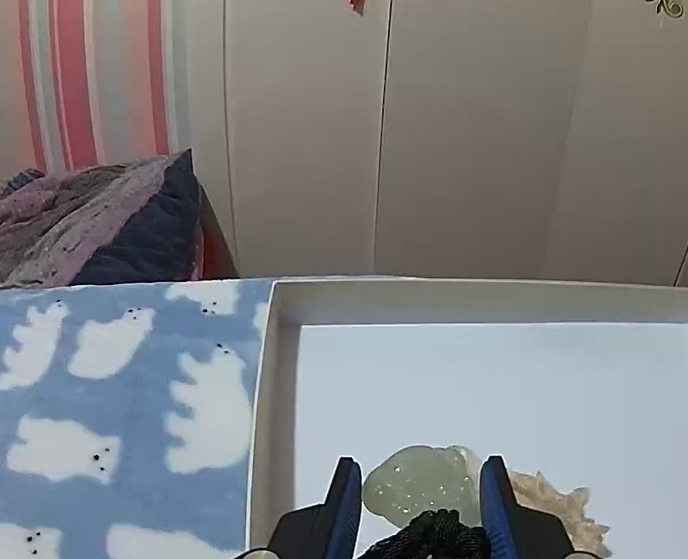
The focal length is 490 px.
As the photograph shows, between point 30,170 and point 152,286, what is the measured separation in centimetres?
128.9

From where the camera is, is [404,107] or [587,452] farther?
[404,107]

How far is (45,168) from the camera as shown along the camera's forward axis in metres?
1.604

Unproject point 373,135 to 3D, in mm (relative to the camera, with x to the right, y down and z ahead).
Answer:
(53, -296, 981)

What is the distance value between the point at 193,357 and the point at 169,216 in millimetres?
729

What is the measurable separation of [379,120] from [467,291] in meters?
0.737

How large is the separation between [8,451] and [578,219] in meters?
1.135

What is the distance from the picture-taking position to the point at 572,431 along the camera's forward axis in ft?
0.787

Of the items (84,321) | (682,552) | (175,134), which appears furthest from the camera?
(175,134)

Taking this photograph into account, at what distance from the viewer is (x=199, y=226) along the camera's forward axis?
101.2cm

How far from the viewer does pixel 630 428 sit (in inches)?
9.40

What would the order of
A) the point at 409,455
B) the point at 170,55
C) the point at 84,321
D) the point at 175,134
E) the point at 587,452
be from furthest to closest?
the point at 175,134 > the point at 170,55 > the point at 84,321 > the point at 587,452 > the point at 409,455

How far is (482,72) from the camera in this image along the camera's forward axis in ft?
2.945

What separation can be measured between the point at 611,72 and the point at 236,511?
1055mm

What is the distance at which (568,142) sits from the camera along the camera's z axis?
962 mm

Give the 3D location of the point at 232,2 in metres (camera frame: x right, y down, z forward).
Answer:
(-0.232, -0.543, 0.838)

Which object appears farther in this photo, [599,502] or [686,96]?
[686,96]

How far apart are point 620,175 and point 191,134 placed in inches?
37.26

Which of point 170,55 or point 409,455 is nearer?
point 409,455

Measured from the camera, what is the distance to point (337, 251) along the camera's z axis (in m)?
1.120

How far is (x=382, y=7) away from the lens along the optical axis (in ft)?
2.743

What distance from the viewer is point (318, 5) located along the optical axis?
84.1cm

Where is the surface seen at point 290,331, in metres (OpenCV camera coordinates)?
(-0.033, 0.031, 0.302)
